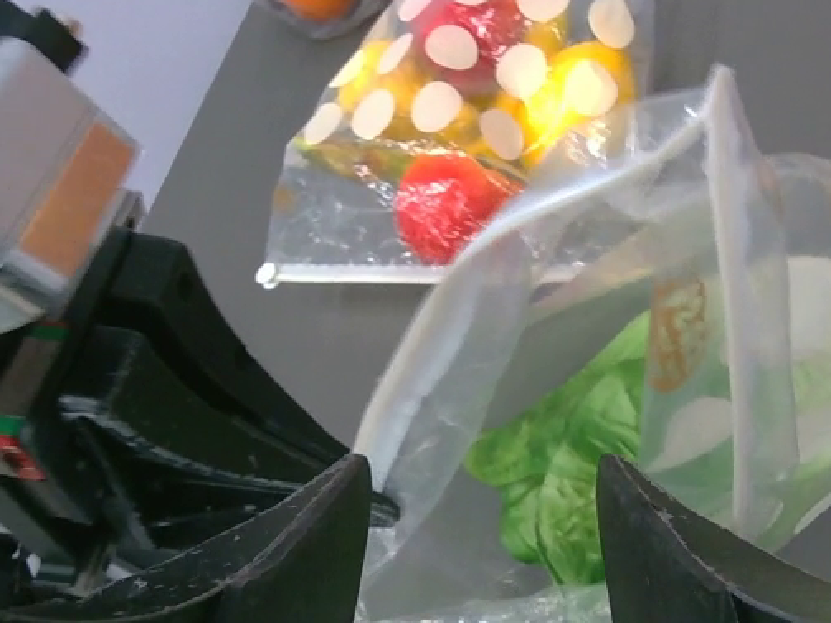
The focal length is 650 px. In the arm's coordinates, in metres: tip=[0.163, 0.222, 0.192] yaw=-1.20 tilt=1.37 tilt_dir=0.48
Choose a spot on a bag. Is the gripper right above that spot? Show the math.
Bag: at (478, 70)
Going straight down, the gripper lands at: (687, 585)
Offset right in the picture ≈ -0.054 m
Offset up in the picture ≈ 0.264 m
Picture right, in the arm's axes = (cos(yaw), sin(yaw)) = (cos(-1.20), sin(-1.20)) = (0.362, -0.932)
Picture up, in the arm's axes = (-sin(yaw), cos(yaw)) = (0.932, 0.362)
Move = offset right × picture right + offset up × picture up = -0.054 × (0.362, -0.932) + 0.264 × (0.932, 0.362) = (0.227, 0.146) m
New position = tip + move = (0.163, 0.222) + (0.227, 0.146) = (0.390, 0.368) m
Length of the move = √(0.227² + 0.146²) = 0.270 m
Lined up (within 0.02 m)? 0.270 ≥ 0.02, so no
